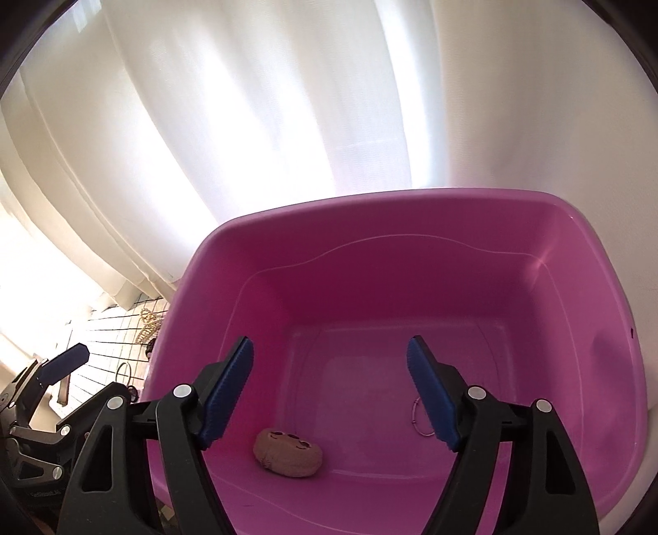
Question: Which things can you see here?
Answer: I can see a plastic tub, a black and blue gripper, a small brown object with holes, a thin ring, a wire grid and white curtains.

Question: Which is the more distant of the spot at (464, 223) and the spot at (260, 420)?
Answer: The spot at (260, 420).

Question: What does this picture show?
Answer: It shows a robot gripper held over a pinkish-purple plastic tub with a couple of small items in it, in front of bright white curtains.

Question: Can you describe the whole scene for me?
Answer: A black gripper with blue pads on its fingers reaches over a pinkish-purple plastic tub that holds a small brown object with dark holes and a thin metal ring. Pale, sheer curtains glow with light behind the tub. To the left, part of a dark wire grid can be seen beside the tub.

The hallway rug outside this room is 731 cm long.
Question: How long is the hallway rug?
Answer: The hallway rug is 731 cm long.

